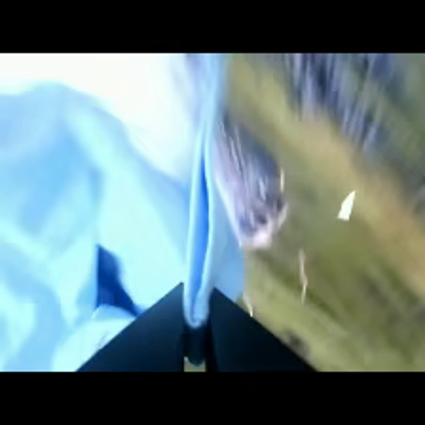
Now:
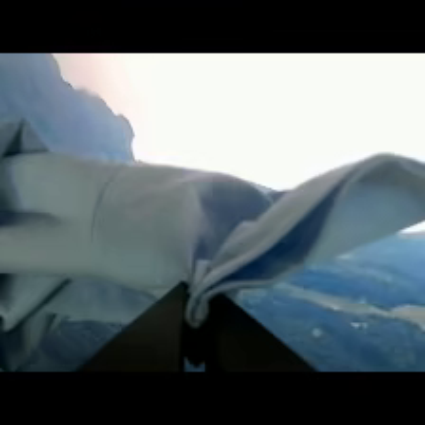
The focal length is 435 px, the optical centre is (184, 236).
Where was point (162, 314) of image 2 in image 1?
on the gripper
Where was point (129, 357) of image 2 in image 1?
on the gripper
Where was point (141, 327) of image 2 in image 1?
on the gripper
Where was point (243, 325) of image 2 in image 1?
on the gripper
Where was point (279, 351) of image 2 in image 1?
on the gripper
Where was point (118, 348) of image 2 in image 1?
on the gripper
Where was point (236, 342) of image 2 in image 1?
on the gripper
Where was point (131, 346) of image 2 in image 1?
on the gripper
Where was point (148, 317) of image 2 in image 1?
on the gripper
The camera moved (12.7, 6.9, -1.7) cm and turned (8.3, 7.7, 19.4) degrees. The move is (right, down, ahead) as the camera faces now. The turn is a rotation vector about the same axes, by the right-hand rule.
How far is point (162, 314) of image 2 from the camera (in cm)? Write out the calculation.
In image 1: it moves with the camera, so can't triangulate
Estimated depth: about 15.5 cm
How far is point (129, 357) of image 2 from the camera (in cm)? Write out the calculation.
In image 1: it moves with the camera, so can't triangulate
Estimated depth: about 12.9 cm
